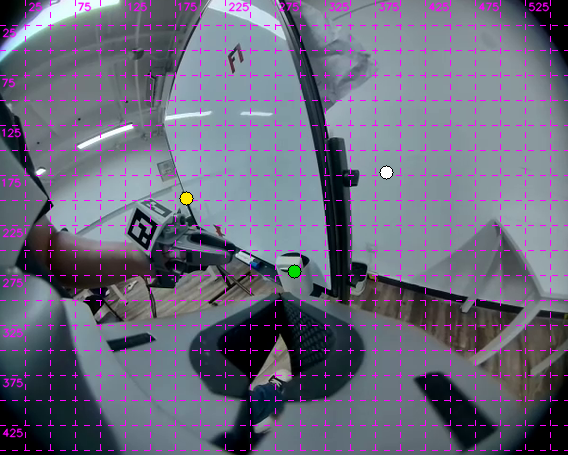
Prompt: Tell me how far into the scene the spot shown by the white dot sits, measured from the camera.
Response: 0.773 metres

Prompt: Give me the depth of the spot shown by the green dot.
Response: 0.288 metres

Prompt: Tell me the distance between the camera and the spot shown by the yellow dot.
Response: 0.996 metres

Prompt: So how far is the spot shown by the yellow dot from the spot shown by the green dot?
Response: 1.116 metres

